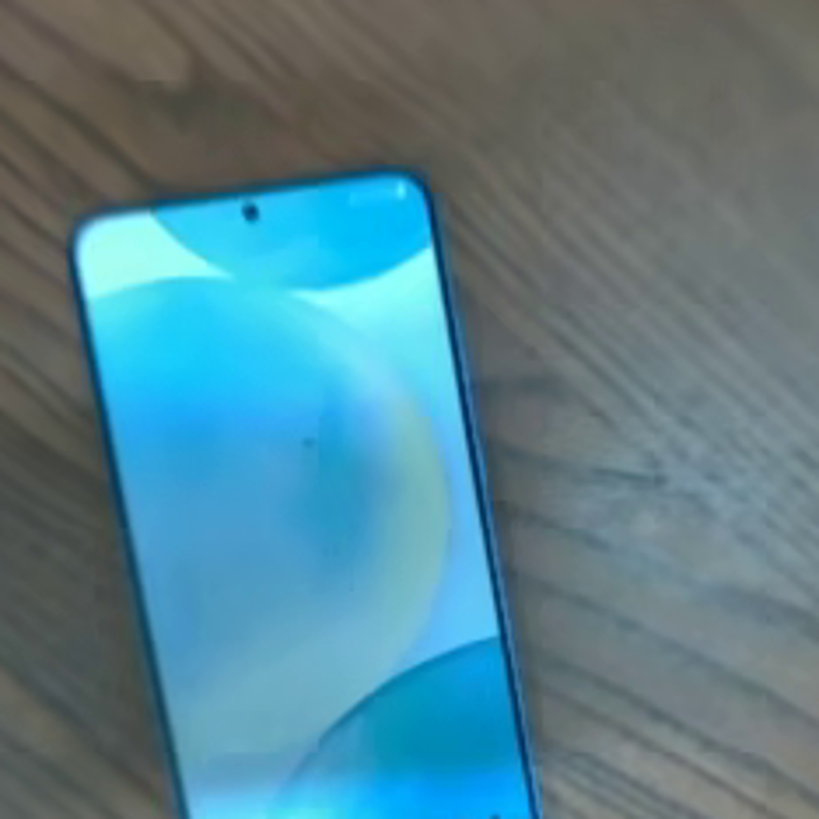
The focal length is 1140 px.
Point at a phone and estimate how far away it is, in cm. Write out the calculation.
Location: (299, 474)
Endpoints: (139, 586), (486, 520)
Size in the image = sqrt((486 - 139)**2 + (586 - 520)**2) = 353 px
Physical size ~ 7.4 cm
Distance = focal length * physical size / size in the image = 1140 * 7.4 / 353 = 23.9 cm
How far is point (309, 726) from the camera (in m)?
0.24
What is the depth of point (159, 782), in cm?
24.8
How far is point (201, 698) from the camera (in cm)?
24.1
